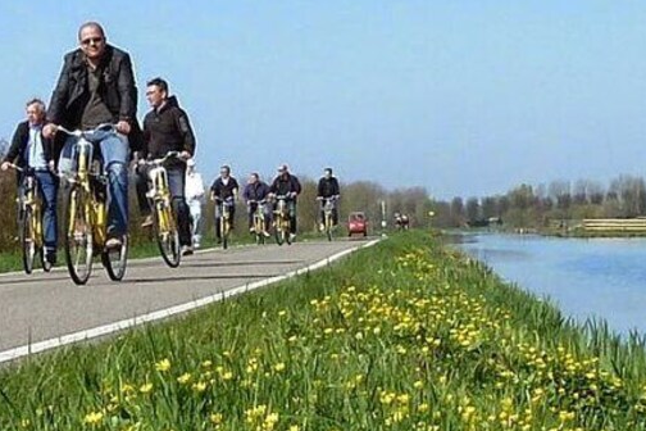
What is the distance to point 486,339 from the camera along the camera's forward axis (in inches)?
326

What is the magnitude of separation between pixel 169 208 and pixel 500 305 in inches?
171

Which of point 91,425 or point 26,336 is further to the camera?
point 26,336

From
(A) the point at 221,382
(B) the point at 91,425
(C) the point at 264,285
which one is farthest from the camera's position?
(C) the point at 264,285

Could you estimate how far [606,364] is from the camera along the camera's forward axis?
831 centimetres

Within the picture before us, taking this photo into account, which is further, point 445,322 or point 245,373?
point 445,322

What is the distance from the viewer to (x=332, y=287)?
10474 mm

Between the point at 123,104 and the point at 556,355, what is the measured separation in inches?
214

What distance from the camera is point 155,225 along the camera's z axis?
15.3 meters

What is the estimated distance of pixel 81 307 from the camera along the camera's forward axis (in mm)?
9787

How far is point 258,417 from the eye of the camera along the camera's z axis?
4.29 metres

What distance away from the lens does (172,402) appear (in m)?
4.54

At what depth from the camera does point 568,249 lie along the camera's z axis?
1854 inches

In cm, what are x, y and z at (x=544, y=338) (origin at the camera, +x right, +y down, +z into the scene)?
(142, 79, 963)

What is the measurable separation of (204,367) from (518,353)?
2.77m

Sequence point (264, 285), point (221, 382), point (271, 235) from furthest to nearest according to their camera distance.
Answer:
point (271, 235), point (264, 285), point (221, 382)

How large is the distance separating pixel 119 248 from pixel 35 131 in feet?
14.1

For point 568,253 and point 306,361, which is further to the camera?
point 568,253

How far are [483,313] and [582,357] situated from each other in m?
2.05

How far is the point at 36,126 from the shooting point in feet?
55.9

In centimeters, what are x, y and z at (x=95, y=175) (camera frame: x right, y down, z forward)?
(-189, -34, 1238)

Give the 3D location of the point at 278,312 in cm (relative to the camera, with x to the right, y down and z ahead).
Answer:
(-24, 52, 802)

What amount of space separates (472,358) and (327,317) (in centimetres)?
88
